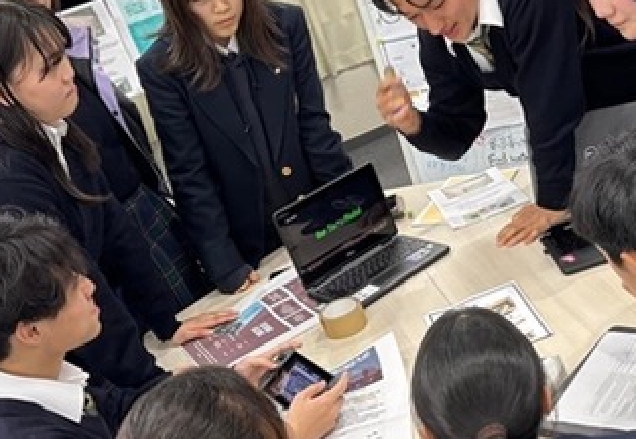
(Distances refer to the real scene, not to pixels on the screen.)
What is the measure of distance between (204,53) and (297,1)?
7.58 feet

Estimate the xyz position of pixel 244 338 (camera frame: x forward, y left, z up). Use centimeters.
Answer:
(193, 15, -25)

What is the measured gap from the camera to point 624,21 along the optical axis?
5.28ft

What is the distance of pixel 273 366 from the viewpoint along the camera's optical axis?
170 centimetres

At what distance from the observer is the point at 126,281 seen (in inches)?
80.7

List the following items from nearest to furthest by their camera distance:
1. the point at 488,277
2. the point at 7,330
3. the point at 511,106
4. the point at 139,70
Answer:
1. the point at 7,330
2. the point at 488,277
3. the point at 139,70
4. the point at 511,106

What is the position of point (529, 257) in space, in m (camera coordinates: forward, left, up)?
(1.87, -0.45, -0.08)

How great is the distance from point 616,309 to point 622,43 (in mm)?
697

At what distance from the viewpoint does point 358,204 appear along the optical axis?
77.5 inches

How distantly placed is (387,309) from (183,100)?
725 mm

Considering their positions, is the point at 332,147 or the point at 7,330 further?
the point at 332,147

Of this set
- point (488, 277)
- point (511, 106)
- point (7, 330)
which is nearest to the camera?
point (7, 330)

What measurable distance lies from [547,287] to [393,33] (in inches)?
65.2

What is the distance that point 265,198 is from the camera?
7.63ft

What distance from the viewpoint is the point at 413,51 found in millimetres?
3198

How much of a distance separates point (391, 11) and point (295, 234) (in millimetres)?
507

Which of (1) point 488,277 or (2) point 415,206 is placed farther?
(2) point 415,206

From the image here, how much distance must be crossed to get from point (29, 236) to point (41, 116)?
1.46ft

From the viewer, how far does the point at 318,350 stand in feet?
5.91

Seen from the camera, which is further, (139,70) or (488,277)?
(139,70)

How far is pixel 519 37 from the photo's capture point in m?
1.90

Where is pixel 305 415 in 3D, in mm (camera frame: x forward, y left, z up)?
(1539, 19, -335)

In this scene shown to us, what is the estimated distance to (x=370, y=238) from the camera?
6.65ft
